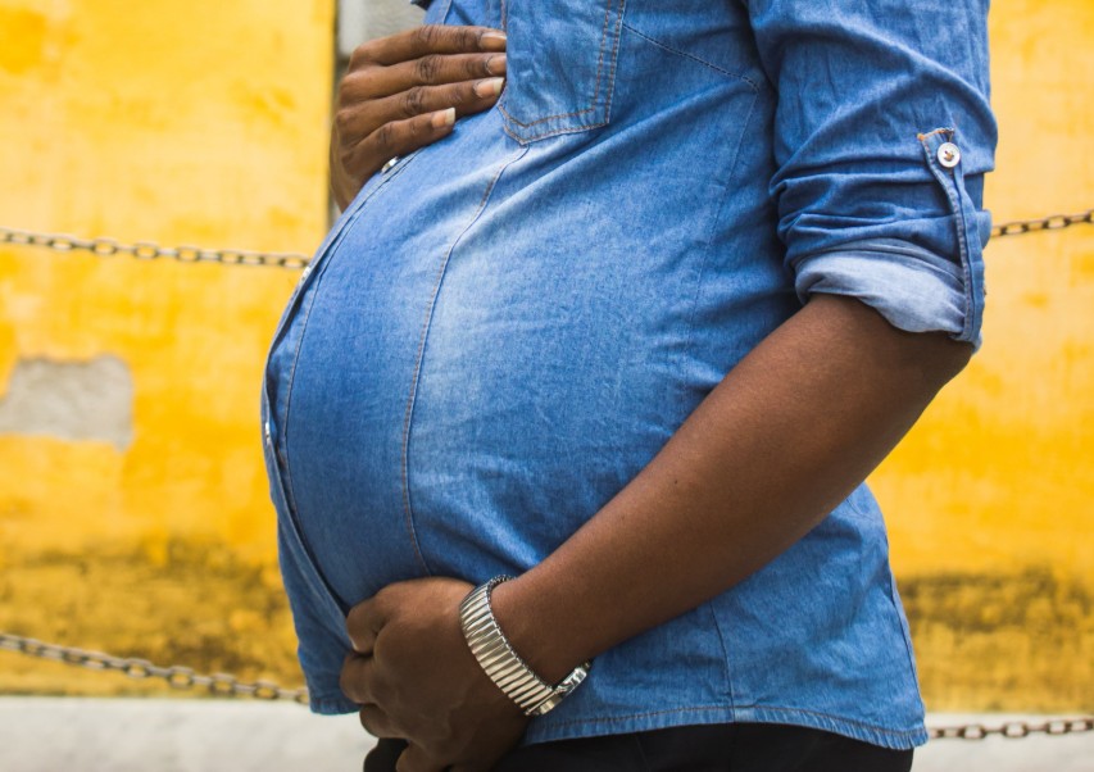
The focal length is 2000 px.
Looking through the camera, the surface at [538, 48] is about 126.8 cm away.
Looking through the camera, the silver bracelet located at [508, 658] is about 116.8 cm away.
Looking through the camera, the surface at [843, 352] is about 114.3 cm away.
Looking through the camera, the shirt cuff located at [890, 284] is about 112.0 cm away.
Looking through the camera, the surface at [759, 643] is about 119.2 cm away.
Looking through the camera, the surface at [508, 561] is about 120.1 cm away.
